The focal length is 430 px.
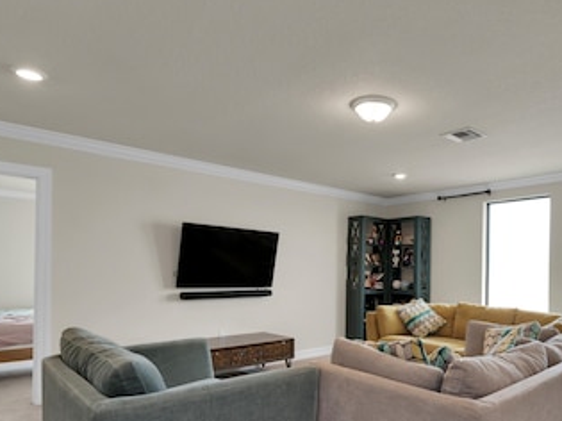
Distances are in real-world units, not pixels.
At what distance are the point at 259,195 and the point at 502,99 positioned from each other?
3.13m

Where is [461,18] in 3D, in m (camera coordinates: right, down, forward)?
(0.82, -0.84, 1.97)

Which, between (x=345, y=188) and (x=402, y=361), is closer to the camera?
(x=402, y=361)

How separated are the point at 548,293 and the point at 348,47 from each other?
395cm

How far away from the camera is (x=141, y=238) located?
456cm

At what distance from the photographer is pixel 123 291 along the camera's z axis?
4.42 m

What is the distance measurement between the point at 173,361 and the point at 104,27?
1.84 metres

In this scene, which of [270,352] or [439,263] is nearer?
[270,352]

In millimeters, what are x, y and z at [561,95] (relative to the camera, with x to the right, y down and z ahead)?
(1785, -722, 2648)

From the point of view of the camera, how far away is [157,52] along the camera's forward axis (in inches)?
100

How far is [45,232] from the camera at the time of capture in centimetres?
408

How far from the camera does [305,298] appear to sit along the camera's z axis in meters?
5.67

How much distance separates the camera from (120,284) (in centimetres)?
440

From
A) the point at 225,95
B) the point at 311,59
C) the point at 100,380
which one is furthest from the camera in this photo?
the point at 225,95

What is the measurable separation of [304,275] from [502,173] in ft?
8.92

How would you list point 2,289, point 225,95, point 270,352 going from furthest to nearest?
point 2,289 > point 270,352 > point 225,95

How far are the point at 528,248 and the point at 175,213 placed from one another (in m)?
4.09

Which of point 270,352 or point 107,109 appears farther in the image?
point 270,352

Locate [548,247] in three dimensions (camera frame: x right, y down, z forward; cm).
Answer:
(312, 42, 464)

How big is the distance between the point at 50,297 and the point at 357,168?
10.4 feet

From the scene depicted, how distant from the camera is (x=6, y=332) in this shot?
5.00m

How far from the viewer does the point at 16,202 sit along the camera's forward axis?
24.1ft

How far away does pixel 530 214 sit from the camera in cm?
494
